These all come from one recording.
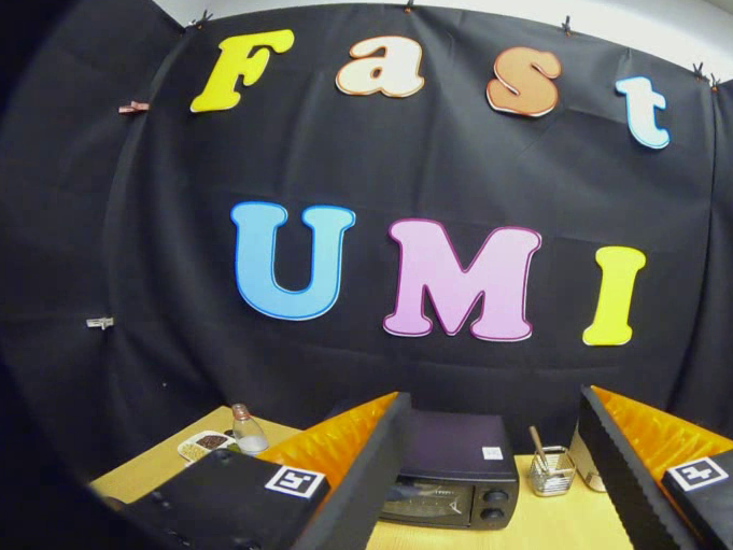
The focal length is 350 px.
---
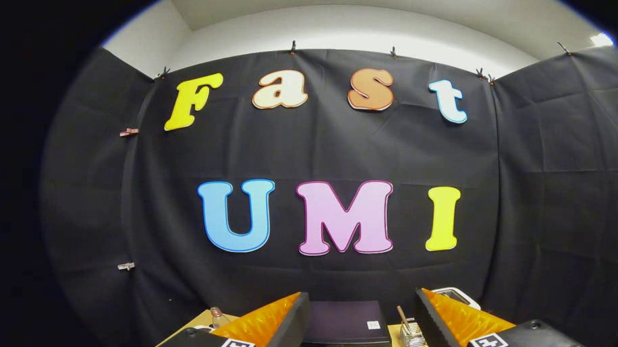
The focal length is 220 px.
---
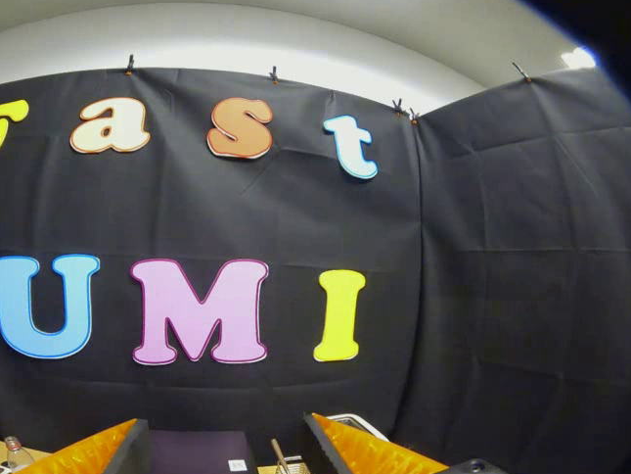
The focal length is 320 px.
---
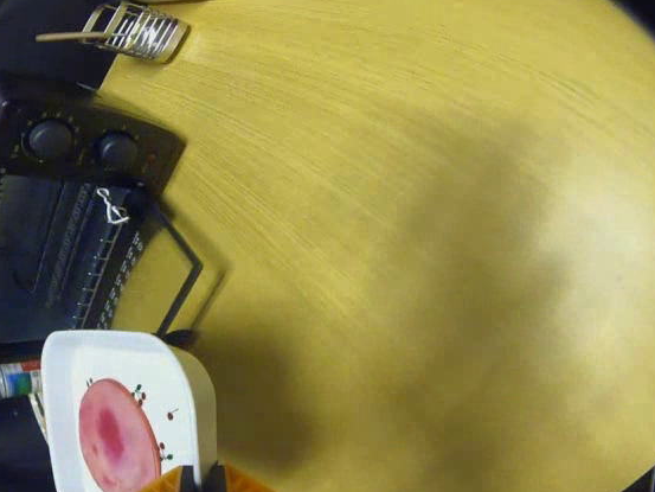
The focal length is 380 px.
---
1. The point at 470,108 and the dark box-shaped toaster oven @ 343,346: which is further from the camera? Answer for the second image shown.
The point at 470,108.
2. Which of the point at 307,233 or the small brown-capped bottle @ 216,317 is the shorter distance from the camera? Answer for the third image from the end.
The small brown-capped bottle @ 216,317.
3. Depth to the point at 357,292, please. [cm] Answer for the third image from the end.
About 73.2 centimetres.
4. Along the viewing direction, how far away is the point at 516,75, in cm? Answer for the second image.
About 63.3 centimetres.
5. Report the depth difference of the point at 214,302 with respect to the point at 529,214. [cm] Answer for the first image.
About 15.0 centimetres.
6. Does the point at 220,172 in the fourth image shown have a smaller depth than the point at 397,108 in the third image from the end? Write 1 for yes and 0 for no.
1
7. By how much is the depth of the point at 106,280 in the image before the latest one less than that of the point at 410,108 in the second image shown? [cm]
18.0 centimetres.
